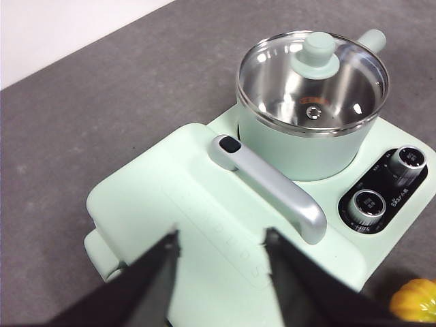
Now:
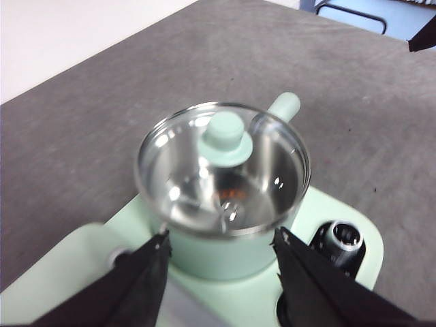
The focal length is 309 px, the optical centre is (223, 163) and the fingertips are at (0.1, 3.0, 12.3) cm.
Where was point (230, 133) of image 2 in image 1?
[322, 49]
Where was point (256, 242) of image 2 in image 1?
[329, 144]
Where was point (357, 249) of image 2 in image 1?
[420, 170]
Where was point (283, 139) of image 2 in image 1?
[366, 68]
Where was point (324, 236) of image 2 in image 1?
[390, 158]
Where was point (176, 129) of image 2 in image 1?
[273, 51]
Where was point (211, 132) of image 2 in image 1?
[306, 47]
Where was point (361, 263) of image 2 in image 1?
[420, 184]
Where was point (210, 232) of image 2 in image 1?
[293, 128]
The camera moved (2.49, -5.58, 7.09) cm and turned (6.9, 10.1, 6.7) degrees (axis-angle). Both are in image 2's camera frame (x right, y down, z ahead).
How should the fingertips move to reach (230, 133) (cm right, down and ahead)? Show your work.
In image 1: (322, 49)
Lens distortion: small
With the camera's turn undone = (322, 49) rotated by (-6.9, -10.1, -6.7) degrees = (251, 86)
Shift in y = 86 - 133 = -47 px
Pixels from centre = 86 - 163 = -77 px
Depth = (focal length · move down - pixels from centre · move ahead) / shift = (309 · (-5.58) - (-77) · 7.09) / (-47) = (-1724.22 - (-545.93)) / (-47) = -1178.29 / (-47) = 25.1 cm
Right of the camera = (x - centre x) · depth / focal length = (230 - 223) · 25.1 / 309 = 0.6 cm
Down from the camera = (y - centre y) · depth / focal length = (133 - 163) · 25.1 / 309 = -2.4 cm
Offset = (right, down, depth) - fingertips = (0.6, -2.4, 25.1) - (0.1, 3.0, 12.3) = (0.5, -5.4, 12.8) cm
Would closing now pinch that exact spot? no
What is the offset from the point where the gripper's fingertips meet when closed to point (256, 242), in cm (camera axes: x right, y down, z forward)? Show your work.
In image 1: (329, 144)
Lens distortion: small
With the camera's turn undone = (329, 144) rotated by (-6.9, -10.1, -6.7) degrees = (270, 173)
Shift in y = 173 - 242 = -69 px
Pixels from centre = 173 - 163 = 10 px
Depth = (focal length · move down - pixels from centre · move ahead) / shift = (309 · (-5.58) - 10 · 7.09) / (-69) = (-1724.22 - 70.9) / (-69) = -1795.12 / (-69) = 26.0 cm
Right of the camera = (x - centre x) · depth / focal length = (256 - 223) · 26.0 / 309 = 2.8 cm
Down from the camera = (y - centre y) · depth / focal length = (242 - 163) · 26.0 / 309 = 6.6 cm
Offset = (right, down, depth) - fingertips = (2.8, 6.6, 26.0) - (0.1, 3.0, 12.3) = (2.7, 3.6, 13.7) cm
Would closing now pinch that exact spot? no
